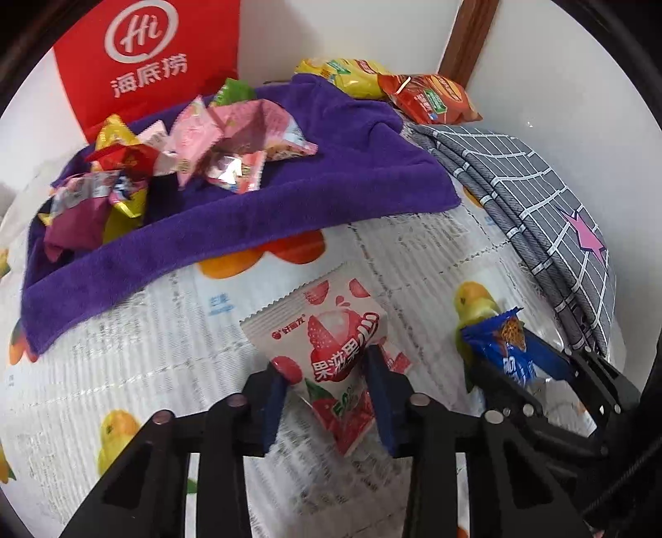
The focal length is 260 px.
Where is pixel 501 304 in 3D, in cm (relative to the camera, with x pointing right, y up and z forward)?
(13.5, -1.4, 16.2)

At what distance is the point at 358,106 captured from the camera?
21.3cm

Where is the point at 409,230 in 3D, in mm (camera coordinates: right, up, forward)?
(63, 42, 182)

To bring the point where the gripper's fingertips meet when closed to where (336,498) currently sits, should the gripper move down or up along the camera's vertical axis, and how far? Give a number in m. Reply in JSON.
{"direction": "down", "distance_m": 0.070}

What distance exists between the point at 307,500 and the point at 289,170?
0.226 metres

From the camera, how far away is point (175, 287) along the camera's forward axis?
5.40 inches

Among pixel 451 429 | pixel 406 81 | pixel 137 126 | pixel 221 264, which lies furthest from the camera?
pixel 406 81

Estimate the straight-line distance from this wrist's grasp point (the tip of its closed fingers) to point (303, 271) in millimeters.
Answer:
52

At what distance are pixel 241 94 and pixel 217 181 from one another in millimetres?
101

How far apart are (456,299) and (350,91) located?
1.060 feet

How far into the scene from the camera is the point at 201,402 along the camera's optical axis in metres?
0.110

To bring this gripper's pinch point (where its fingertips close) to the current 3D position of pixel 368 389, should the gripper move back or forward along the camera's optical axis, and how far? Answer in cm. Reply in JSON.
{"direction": "back", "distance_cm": 3.0}

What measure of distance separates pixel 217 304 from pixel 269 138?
0.436ft

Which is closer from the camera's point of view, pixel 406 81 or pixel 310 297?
pixel 310 297

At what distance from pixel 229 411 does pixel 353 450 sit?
0.065 metres

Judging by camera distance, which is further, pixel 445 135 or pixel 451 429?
pixel 445 135

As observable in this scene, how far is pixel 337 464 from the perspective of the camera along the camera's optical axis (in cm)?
10.3

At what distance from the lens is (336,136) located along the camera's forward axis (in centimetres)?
21.9

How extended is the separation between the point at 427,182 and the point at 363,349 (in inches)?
5.43

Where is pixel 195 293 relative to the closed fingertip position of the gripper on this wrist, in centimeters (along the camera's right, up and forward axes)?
(-7.8, 3.1, 0.7)

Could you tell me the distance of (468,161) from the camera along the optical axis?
0.680ft

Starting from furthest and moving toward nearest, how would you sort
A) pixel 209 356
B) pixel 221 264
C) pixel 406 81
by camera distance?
pixel 406 81
pixel 221 264
pixel 209 356

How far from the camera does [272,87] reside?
22.9 cm

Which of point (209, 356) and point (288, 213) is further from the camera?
point (288, 213)

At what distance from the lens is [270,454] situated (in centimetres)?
10.3

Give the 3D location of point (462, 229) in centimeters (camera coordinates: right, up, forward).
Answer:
(11.8, 5.0, 19.3)

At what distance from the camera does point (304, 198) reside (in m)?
0.145
